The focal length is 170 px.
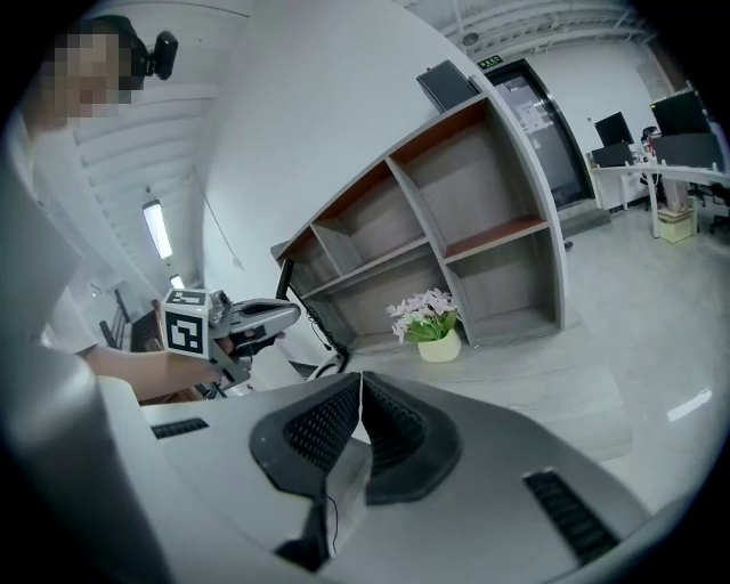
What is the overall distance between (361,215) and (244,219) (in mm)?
994

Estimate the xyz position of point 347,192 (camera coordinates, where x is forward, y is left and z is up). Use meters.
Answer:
(0.435, 0.050, 0.268)

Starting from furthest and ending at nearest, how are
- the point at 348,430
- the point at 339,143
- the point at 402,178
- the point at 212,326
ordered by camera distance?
1. the point at 339,143
2. the point at 402,178
3. the point at 212,326
4. the point at 348,430

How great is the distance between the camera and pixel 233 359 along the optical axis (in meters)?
0.201

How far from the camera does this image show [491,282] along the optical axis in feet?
1.514

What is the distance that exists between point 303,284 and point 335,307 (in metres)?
0.199

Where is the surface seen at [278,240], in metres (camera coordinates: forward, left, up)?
(0.912, 0.499, 0.285)

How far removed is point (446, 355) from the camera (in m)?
0.452

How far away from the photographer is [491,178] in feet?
1.108

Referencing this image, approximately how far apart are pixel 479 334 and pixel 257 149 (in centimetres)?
130.4

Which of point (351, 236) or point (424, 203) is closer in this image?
point (424, 203)

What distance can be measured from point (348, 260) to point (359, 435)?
21.66 inches

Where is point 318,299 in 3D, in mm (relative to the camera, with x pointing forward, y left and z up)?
(816, 227, -48)

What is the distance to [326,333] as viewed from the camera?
0.738 metres

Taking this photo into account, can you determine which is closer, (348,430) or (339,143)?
(348,430)

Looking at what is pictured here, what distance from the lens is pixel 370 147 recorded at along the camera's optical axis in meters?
0.448

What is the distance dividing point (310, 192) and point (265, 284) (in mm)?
959

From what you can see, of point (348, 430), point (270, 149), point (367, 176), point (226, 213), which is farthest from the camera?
point (226, 213)

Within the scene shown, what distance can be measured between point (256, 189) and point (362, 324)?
0.982m

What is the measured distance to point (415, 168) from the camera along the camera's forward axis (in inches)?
16.31

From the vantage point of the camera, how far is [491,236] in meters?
0.343

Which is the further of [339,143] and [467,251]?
[339,143]

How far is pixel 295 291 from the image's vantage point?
2.427 feet
